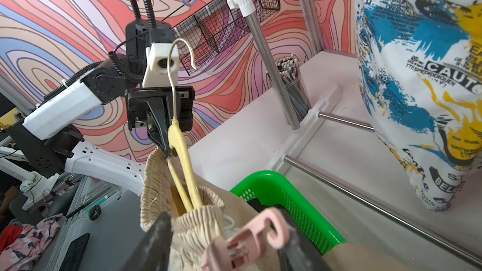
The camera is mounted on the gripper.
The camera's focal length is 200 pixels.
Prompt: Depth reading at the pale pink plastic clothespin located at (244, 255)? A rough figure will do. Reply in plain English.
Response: Roughly 4in from the viewpoint.

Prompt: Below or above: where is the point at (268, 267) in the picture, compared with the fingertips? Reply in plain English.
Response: The point at (268, 267) appears below the fingertips in the picture.

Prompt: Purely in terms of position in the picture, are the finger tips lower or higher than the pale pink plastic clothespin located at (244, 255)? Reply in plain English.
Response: In the picture, the finger tips appear higher than the pale pink plastic clothespin located at (244, 255).

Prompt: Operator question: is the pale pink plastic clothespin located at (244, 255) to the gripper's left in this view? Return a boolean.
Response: False

